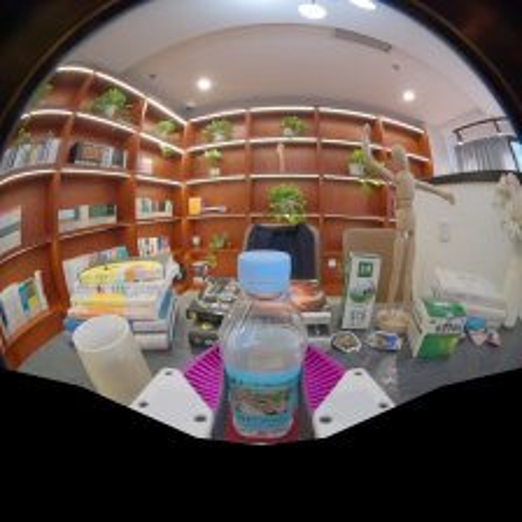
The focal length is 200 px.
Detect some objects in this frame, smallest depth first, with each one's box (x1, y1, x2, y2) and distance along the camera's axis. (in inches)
white cup: [72, 315, 151, 405]; 5.3 in
wooden mannequin: [361, 124, 454, 333]; 9.7 in
green and white box: [340, 254, 382, 329]; 11.8 in
book: [289, 280, 331, 324]; 14.4 in
chair: [343, 228, 403, 303]; 34.7 in
dark jacket: [247, 224, 315, 280]; 36.0 in
green potted plant: [154, 121, 179, 142]; 65.6 in
green potted plant: [350, 149, 382, 196]; 73.5 in
green potted plant: [280, 117, 305, 137]; 75.1 in
green potted plant: [203, 119, 233, 142]; 78.9 in
green potted plant: [268, 184, 305, 224]; 82.5 in
green potted plant: [198, 149, 224, 177]; 83.8 in
wooden bookshelf: [0, 68, 433, 368]; 88.1 in
green potted plant: [205, 233, 231, 268]; 96.0 in

